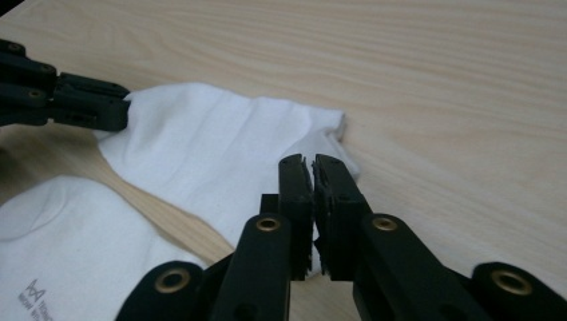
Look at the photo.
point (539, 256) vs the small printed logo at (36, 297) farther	The small printed logo at (36, 297)
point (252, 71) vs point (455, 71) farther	Point (252, 71)
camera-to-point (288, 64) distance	198 mm
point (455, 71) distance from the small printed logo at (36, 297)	253 mm
